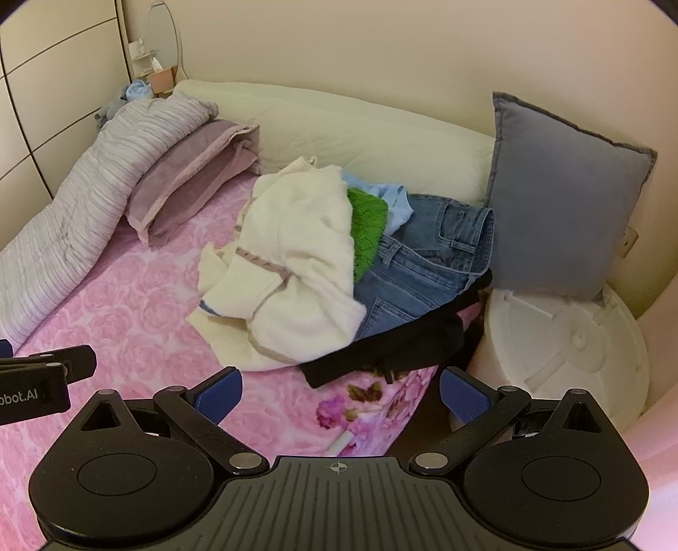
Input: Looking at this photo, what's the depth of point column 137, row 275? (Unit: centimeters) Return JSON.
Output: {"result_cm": 73}
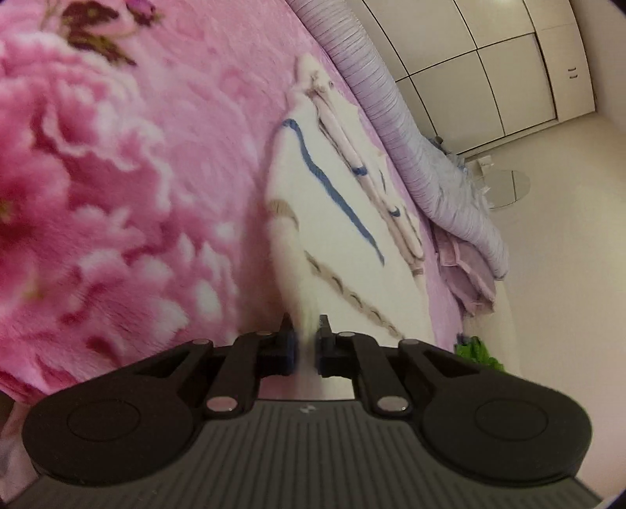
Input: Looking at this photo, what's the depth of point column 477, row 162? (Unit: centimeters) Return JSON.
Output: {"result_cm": 210}
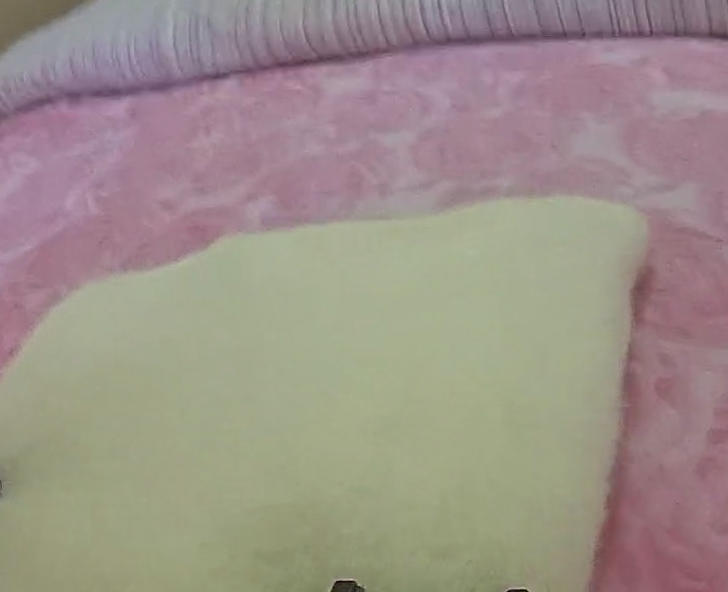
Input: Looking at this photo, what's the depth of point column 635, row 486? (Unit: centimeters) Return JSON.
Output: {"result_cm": 23}
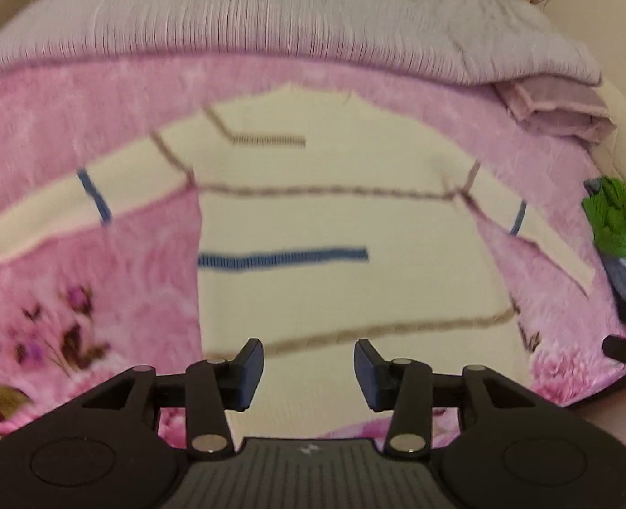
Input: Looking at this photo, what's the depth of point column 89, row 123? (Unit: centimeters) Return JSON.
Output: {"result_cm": 49}
